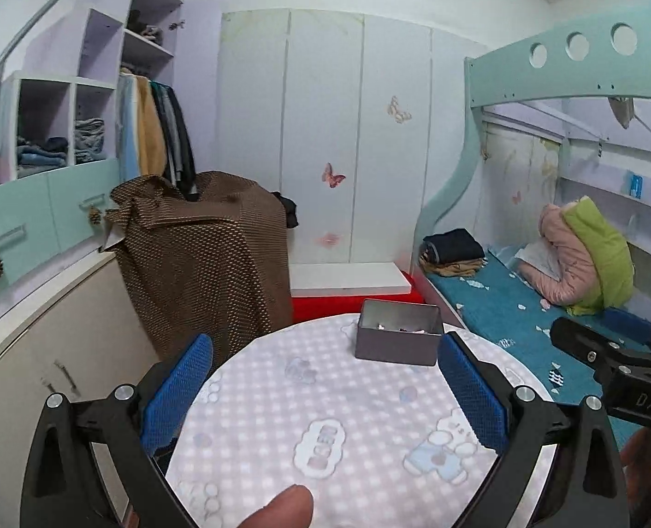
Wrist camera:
extra camera distance the spot at pixel (529, 146) compared to the spot at pixel (411, 439) (feet): 3.5
the spot at pixel (219, 441) depth (from camera) (feet): 1.0
which nearer the spot at pixel (326, 176) or the spot at pixel (313, 408): spot at pixel (313, 408)
the spot at pixel (239, 126) z distance from camera (feet): 4.3
estimated depth of the spot at pixel (314, 184) (feet): 4.8
